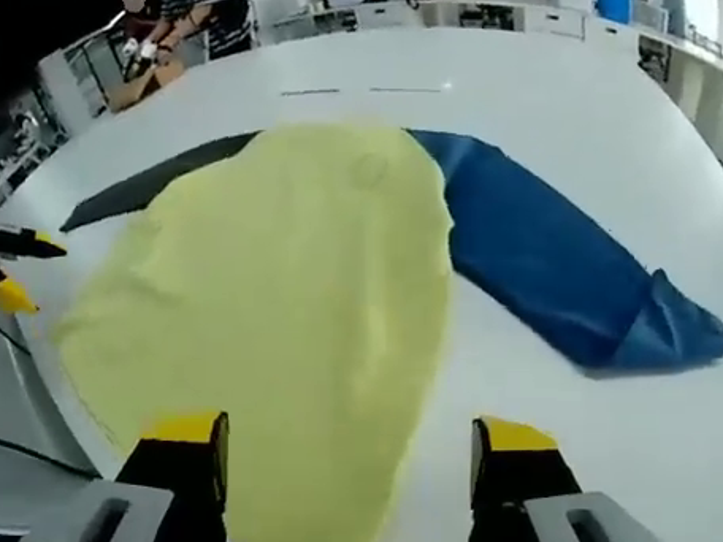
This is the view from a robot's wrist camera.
Looking at this photo, is the spot at pixel (338,503) farther from the camera than the spot at pixel (422,320)?
=> Nope.
The spot at pixel (108,129) or the spot at pixel (374,306): which one is farther away from the camera? Answer in a sentence.
=> Between the spot at pixel (108,129) and the spot at pixel (374,306), the one lying at greater depth is the spot at pixel (108,129).
What's the distance to the spot at pixel (408,333) from the camera position? Answer in a sentence.
=> In this image, the depth of the spot at pixel (408,333) is roughly 7.4 in.
How do the spot at pixel (473,100) and the spot at pixel (103,62) compare, which is closer to the camera? Answer in a sentence.
=> In the comparison between the spot at pixel (473,100) and the spot at pixel (103,62), the closer to the camera is the spot at pixel (473,100).
